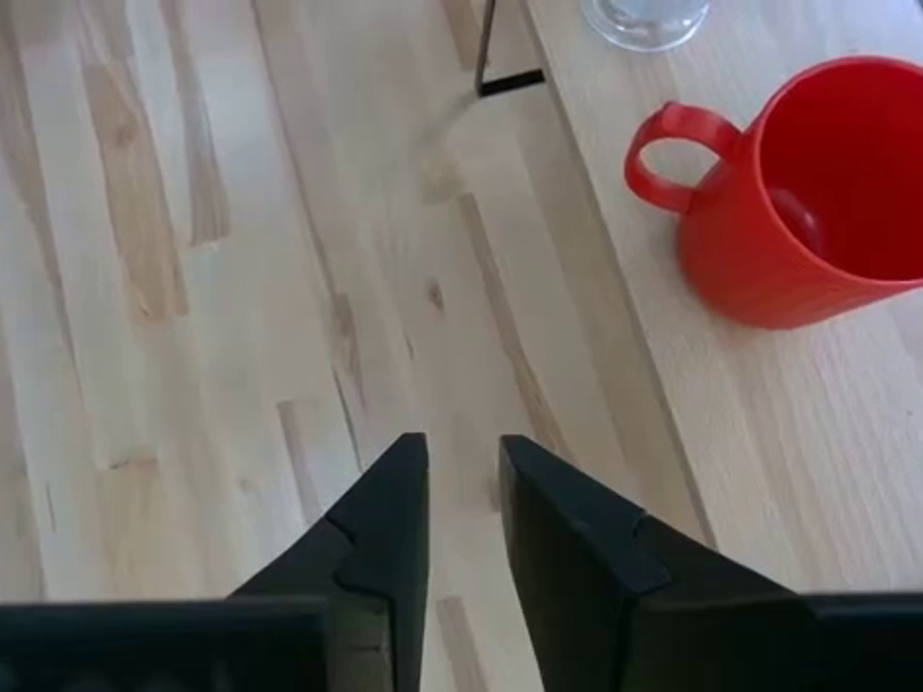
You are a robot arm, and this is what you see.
(1) If the handle and the red mug traded places in a tray, with the red mug moving to where the handle is, which way in the image would the red mug move, left or right?
1. right 2. left
Solution: 2. left
(2) If a gripper meant to grasp the leftmost of the handle or the red mug in the image slipped onto the other one, which did it end up grasping?
1. the red mug 2. the handle
Solution: 1. the red mug
